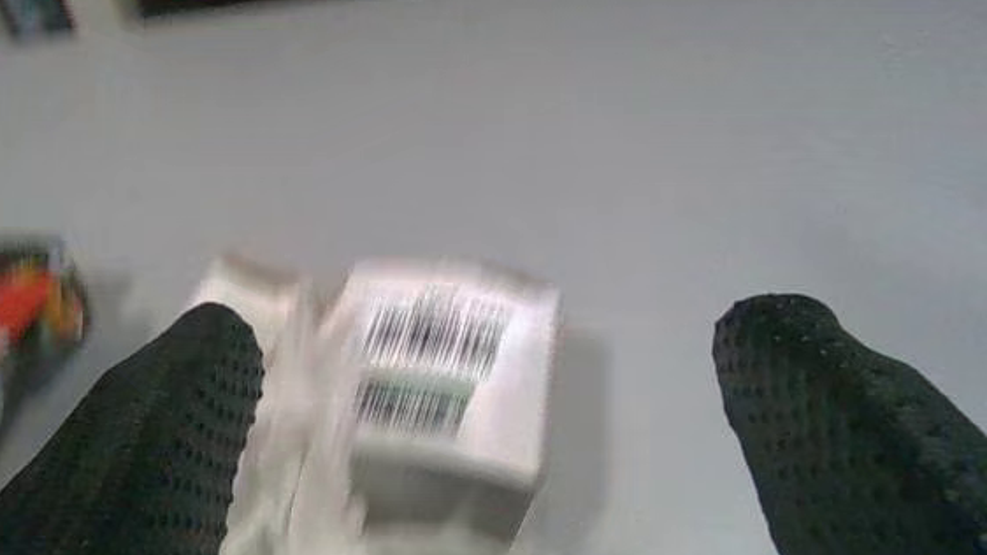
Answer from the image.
Along the viewing direction, how far away is the barcode at (396, 406), in cm?
It's about 15.7 cm away.
